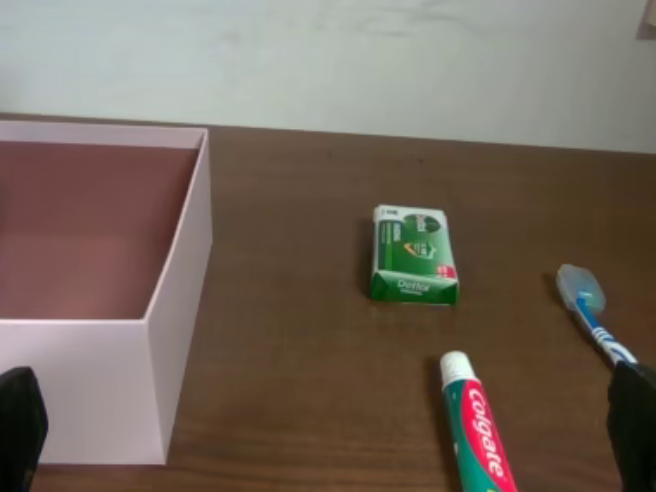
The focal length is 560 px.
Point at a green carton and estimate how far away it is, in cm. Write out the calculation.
Position in the image: (411, 264)
Endpoints: (376, 253), (452, 255)
Span in pixels = sqrt((452 - 376)**2 + (255 - 253)**2) = 76 px
Real span ~ 5.2 cm
Distance = focal length * real span / span in pixels = 560 * 5.2 / 76 = 38.3 cm
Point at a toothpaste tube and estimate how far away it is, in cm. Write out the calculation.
Position in the image: (492, 463)
Endpoints: (452, 438), (494, 425)
Span in pixels = sqrt((494 - 452)**2 + (438 - 425)**2) = 44 px
Real span ~ 2.1 cm
Distance = focal length * real span / span in pixels = 560 * 2.1 / 44 = 26.7 cm
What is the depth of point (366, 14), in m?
0.569
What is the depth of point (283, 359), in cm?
32.6
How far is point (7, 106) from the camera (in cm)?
62.4
